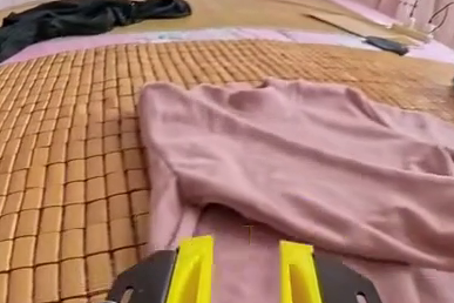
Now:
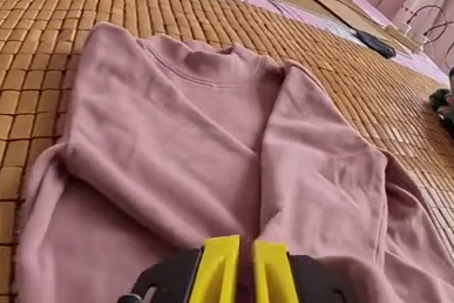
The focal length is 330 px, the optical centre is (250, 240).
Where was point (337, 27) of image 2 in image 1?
[347, 39]
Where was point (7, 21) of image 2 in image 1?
[51, 101]
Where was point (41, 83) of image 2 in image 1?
[102, 149]
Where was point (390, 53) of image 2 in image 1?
[403, 50]
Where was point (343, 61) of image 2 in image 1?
[362, 69]
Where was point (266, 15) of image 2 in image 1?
[281, 45]
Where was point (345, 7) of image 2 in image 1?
[348, 18]
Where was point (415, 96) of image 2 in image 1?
[438, 83]
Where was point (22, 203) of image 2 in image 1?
[114, 253]
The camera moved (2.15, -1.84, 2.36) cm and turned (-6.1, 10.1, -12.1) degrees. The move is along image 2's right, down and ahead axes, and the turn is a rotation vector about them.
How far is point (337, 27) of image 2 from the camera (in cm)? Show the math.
Match in image 1: (347, 39)
Lens distortion: too large to triangulate
Depth by eye: about 92.3 cm
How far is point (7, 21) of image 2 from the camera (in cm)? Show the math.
Match in image 1: (51, 101)
Lens distortion: too large to triangulate
Depth by eye: about 35.9 cm
